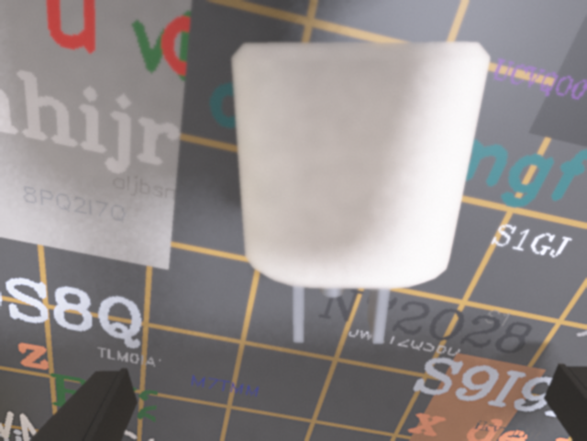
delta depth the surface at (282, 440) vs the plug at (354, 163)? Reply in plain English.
by 7.3 cm
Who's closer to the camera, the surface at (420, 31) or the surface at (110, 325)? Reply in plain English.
The surface at (420, 31) is closer to the camera.
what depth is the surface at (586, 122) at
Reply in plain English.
The camera is 6.9 cm from the surface at (586, 122).
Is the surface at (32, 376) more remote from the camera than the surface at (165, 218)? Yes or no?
yes
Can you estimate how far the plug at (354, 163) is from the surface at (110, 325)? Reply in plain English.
Somewhere around 8.3 cm.
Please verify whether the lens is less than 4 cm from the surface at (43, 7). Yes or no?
no
